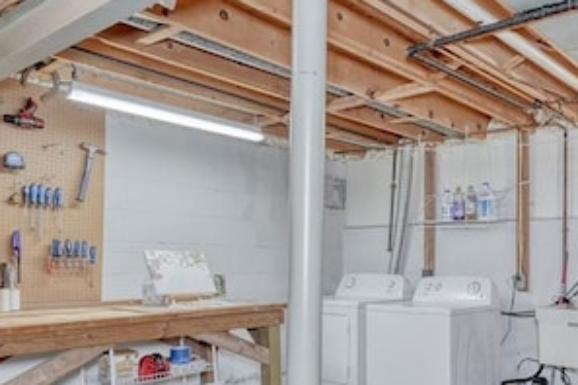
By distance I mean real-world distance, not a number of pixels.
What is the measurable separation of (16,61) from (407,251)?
10.5 ft

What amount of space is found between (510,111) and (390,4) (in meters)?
1.85

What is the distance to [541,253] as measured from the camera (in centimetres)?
418

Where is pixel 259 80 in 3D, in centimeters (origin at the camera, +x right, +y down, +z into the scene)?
(-14, -65, 370)

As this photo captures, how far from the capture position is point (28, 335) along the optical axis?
2.94m

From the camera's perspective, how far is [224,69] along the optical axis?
3.53 m

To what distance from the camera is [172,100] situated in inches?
173

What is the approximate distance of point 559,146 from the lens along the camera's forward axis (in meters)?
4.18

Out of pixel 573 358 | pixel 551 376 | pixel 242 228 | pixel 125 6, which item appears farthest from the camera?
pixel 242 228

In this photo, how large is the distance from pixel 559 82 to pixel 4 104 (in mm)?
3169

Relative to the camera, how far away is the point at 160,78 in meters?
3.84

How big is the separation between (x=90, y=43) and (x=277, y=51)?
914 millimetres

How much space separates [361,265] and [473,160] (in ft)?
4.78

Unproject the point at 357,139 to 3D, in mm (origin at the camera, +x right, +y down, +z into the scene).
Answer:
(593, -439, 5034)

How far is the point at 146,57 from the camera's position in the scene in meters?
3.44

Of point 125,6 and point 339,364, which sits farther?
point 339,364

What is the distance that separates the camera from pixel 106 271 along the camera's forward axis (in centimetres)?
413

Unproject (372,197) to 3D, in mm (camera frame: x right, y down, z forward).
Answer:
(778, 49, 5393)

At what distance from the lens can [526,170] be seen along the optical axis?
14.3 feet

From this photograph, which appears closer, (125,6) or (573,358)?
(125,6)

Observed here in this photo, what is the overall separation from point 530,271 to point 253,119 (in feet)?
7.71

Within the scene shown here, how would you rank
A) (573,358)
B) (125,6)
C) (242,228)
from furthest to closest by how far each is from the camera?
(242,228), (573,358), (125,6)

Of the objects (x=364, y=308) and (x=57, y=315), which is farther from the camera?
(x=364, y=308)
